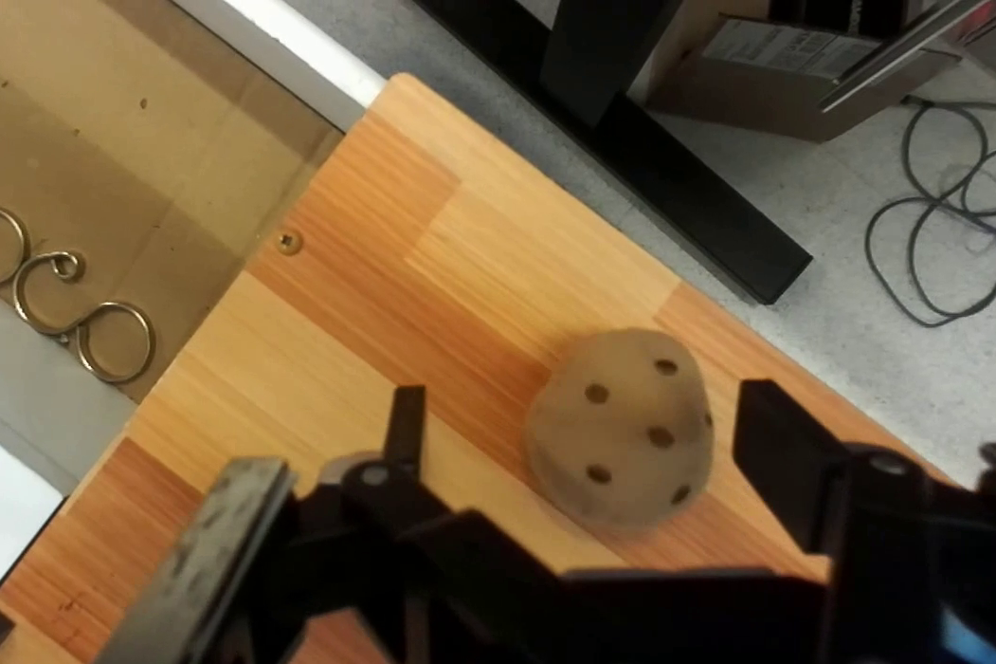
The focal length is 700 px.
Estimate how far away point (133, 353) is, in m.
0.314
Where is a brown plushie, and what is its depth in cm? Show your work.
Pixel: (627, 422)
Endpoints: (606, 330), (629, 536)
Size in pixels = sqrt((629 - 606)**2 + (536 - 330)**2) = 207 px
Real size ~ 5.9 cm
Distance = focal length * real size / size in pixels = 700 * 5.9 / 207 = 20.0 cm
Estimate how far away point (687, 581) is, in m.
0.094
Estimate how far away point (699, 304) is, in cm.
21.2
